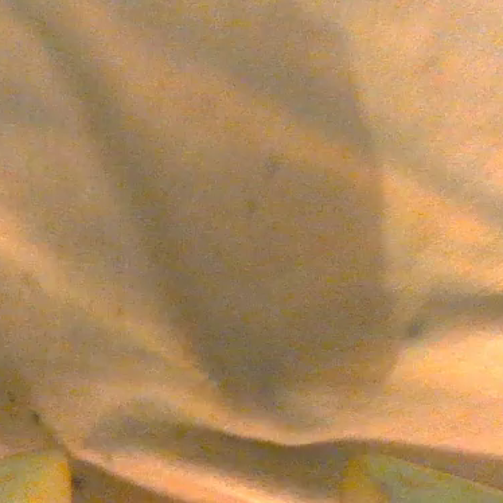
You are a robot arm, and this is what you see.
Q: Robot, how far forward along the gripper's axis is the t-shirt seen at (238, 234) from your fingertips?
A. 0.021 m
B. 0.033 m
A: B.
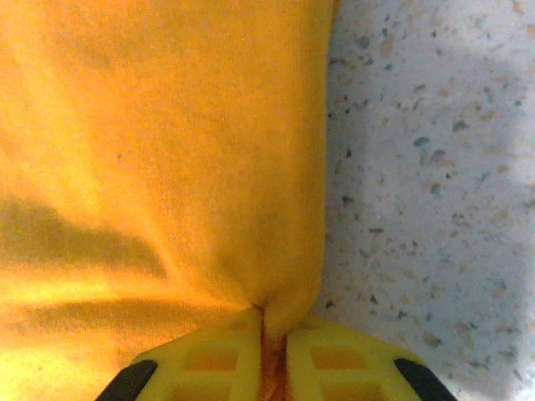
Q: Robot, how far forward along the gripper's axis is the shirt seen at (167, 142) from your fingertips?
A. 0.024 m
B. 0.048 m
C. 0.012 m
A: A.
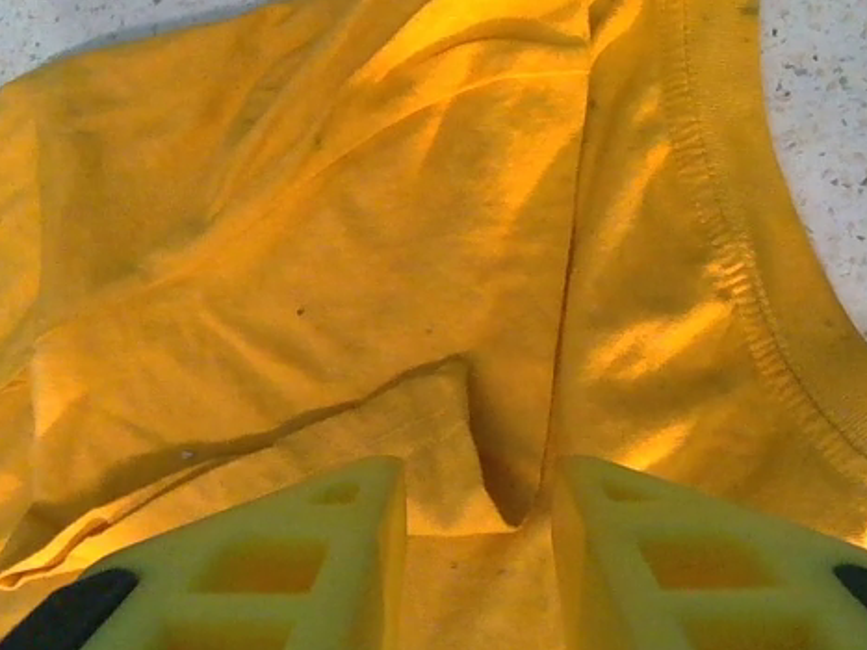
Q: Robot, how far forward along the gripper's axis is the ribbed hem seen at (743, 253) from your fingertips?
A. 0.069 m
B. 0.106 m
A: B.
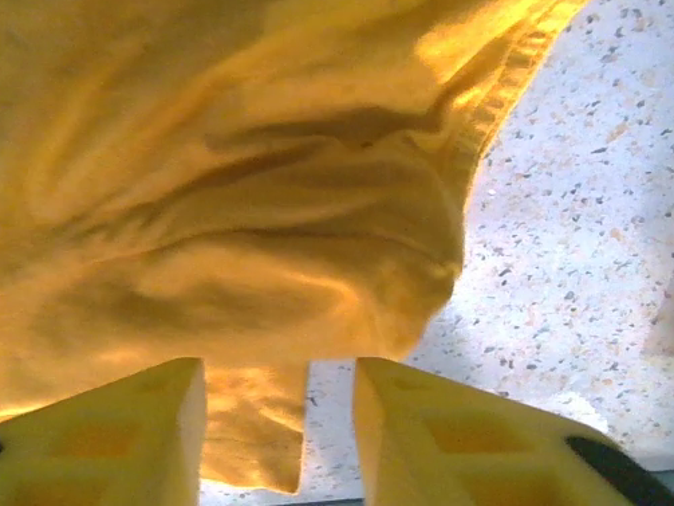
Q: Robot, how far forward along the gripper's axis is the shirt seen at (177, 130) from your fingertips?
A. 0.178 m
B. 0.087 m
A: B.
